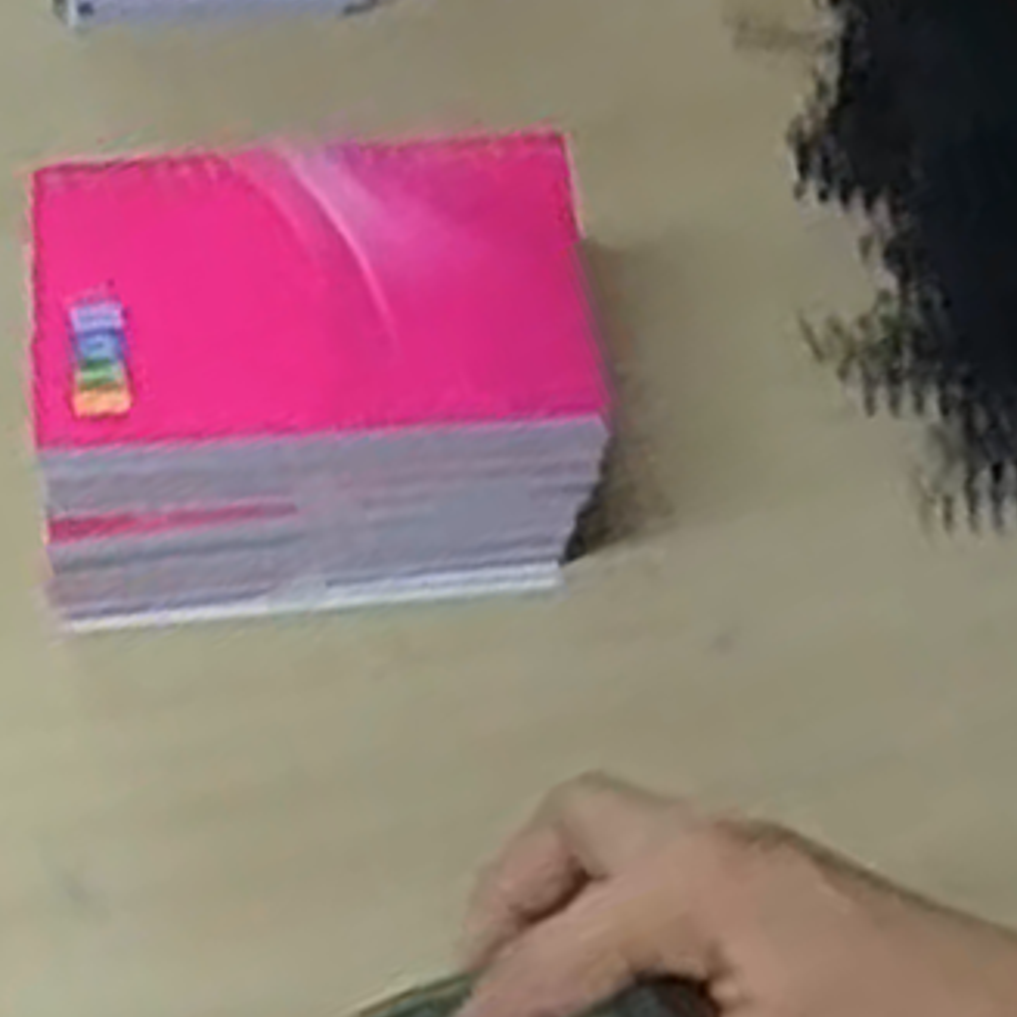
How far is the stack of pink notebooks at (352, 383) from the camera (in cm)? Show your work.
Opposite edges: (27, 387), (611, 390)
Real size ~ 14.6 cm
Size in the image = sqrt((611 - 27)**2 + (390 - 387)**2) = 584 px
Focal length ~ 2440 px
Distance = focal length * real size / size in the image = 2440 * 14.6 / 584 = 61.0 cm
